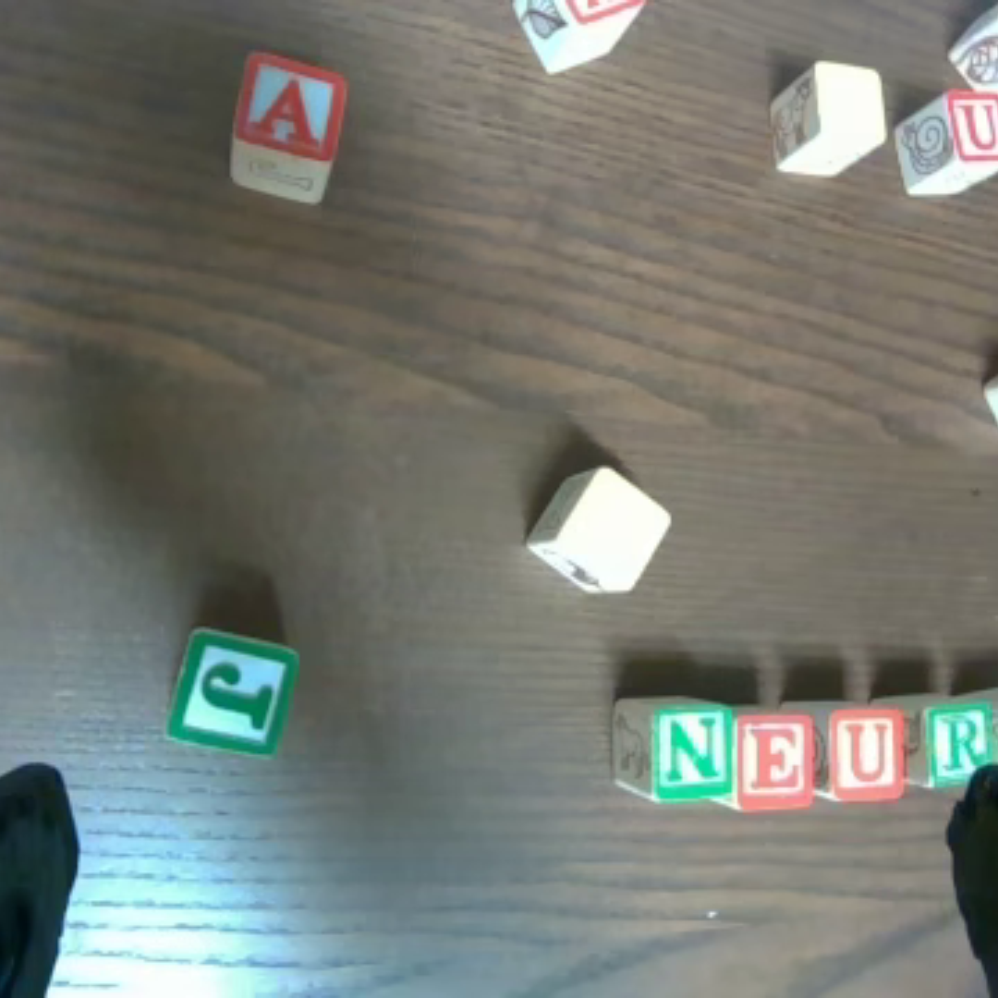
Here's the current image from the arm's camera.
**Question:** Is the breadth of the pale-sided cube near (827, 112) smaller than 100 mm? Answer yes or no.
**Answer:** Yes

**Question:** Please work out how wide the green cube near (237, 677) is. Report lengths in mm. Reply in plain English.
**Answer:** The real-world width of the green cube near (237, 677) is close to 29 mm.

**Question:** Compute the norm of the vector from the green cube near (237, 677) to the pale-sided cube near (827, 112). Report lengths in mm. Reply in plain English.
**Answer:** Between the green cube near (237, 677) and the pale-sided cube near (827, 112), the distance is 287 mm.

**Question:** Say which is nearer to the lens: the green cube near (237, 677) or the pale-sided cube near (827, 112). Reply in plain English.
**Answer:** From the camera's viewpoint, the closer of the green cube near (237, 677) and the pale-sided cube near (827, 112) is the green cube.

